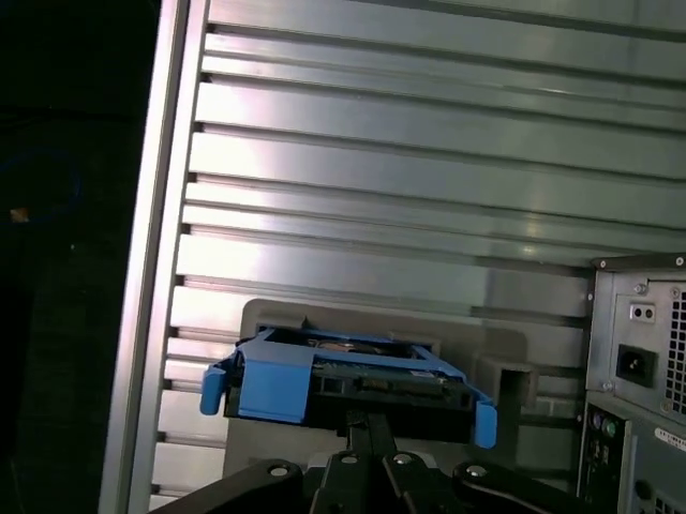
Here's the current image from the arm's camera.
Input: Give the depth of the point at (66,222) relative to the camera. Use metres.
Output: Estimated at 1.122m.
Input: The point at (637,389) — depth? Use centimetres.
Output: 28.7cm or so.
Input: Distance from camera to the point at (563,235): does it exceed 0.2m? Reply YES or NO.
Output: YES
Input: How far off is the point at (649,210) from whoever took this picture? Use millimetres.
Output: About 335mm from the camera.
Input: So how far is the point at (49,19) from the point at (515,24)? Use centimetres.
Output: roughly 133.1cm
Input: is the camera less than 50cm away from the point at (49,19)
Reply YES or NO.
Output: NO
